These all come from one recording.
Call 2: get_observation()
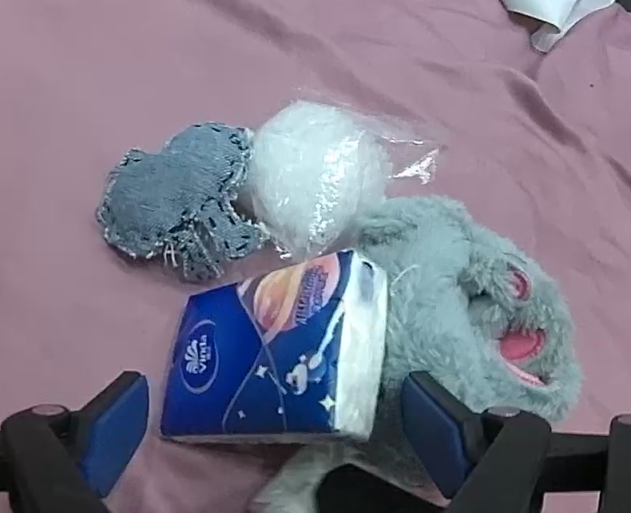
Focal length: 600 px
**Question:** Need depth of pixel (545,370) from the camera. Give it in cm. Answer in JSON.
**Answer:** {"value_cm": 17.8}

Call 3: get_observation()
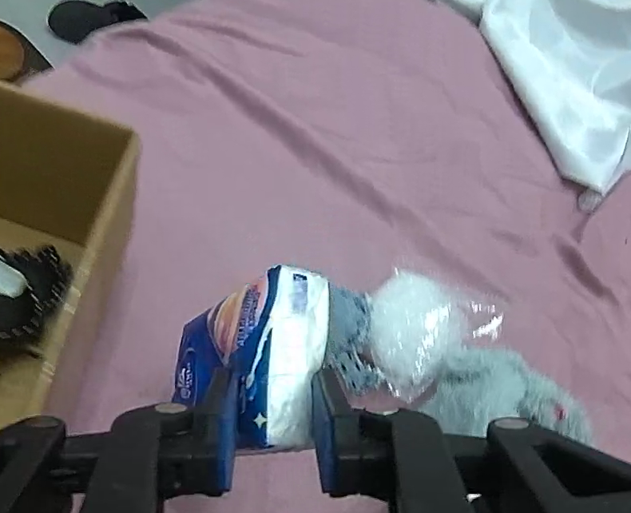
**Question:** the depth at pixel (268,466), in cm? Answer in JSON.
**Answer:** {"value_cm": 26.9}

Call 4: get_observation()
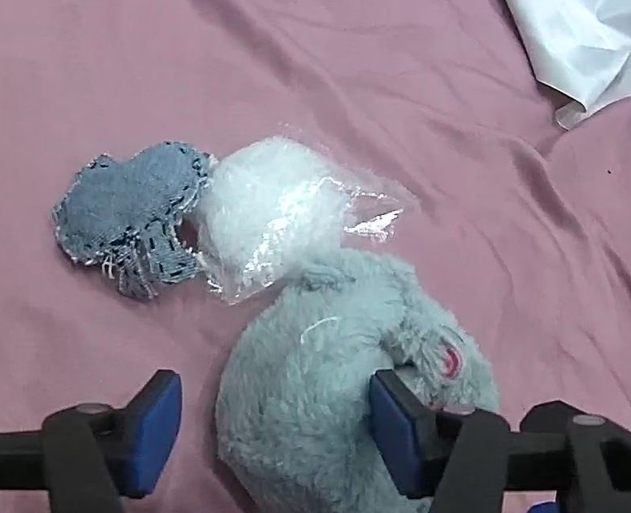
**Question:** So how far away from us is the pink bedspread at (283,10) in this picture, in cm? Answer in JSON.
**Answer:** {"value_cm": 32.0}

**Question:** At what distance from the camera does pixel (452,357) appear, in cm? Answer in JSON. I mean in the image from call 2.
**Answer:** {"value_cm": 16.3}

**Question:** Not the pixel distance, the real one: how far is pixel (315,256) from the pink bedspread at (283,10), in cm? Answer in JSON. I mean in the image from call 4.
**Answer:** {"value_cm": 18.1}

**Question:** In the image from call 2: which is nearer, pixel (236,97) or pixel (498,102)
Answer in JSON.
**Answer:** {"value": "pixel (236,97)"}

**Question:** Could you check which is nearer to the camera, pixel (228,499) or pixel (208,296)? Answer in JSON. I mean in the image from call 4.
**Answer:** {"value": "pixel (228,499)"}

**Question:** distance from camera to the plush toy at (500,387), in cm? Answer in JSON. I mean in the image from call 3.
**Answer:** {"value_cm": 26.2}

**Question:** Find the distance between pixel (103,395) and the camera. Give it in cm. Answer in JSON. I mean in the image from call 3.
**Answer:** {"value_cm": 26.4}

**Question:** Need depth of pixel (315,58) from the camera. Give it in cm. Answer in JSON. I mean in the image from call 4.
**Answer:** {"value_cm": 30.8}

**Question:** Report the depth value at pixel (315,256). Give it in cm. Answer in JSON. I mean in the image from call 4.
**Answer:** {"value_cm": 20.7}

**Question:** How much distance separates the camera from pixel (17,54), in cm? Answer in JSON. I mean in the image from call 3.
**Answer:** {"value_cm": 102.5}

